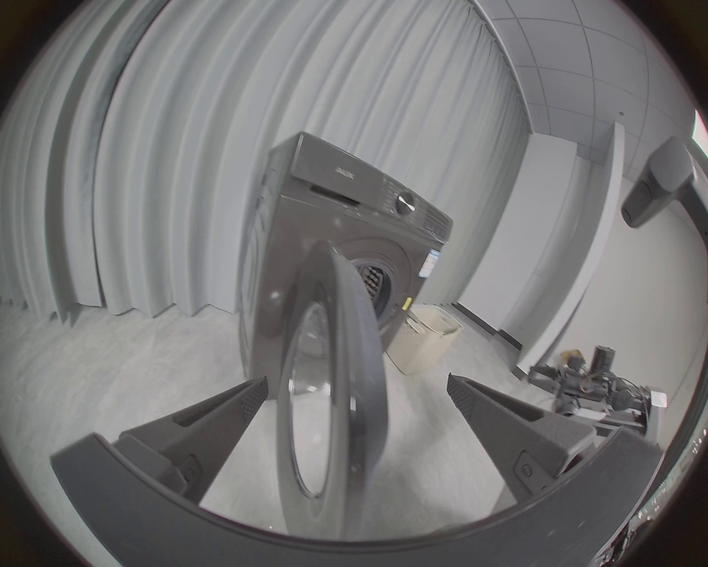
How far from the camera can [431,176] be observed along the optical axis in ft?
3.864

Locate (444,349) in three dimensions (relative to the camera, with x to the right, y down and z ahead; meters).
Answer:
(0.590, 0.430, 1.126)

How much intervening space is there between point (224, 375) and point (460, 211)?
2045mm

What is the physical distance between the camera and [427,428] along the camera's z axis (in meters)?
0.741

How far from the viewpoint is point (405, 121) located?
2.807 feet

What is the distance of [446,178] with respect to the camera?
125.4 centimetres

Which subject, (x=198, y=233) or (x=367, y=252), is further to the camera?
(x=198, y=233)

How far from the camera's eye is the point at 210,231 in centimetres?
72.0

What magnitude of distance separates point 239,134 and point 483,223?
239.8 centimetres

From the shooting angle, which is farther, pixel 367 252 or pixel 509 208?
pixel 509 208

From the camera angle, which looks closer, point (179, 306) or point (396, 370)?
point (179, 306)

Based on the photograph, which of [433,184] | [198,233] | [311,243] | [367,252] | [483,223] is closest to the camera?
[311,243]

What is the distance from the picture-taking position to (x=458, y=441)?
0.695m

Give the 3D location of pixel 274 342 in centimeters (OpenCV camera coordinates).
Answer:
(-21.7, 16.4, 49.3)

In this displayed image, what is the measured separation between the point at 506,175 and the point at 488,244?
37.16 inches

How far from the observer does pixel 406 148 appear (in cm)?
96.2

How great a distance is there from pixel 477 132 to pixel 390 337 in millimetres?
1755

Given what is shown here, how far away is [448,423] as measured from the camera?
0.790 m

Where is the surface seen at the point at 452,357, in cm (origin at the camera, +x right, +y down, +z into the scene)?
(80.8, 60.9, 139.2)

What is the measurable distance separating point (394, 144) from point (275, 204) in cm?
94.1

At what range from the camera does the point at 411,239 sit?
556mm

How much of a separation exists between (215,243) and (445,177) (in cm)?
154.4

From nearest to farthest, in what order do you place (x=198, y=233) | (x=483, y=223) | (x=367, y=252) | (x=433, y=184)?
1. (x=367, y=252)
2. (x=198, y=233)
3. (x=433, y=184)
4. (x=483, y=223)
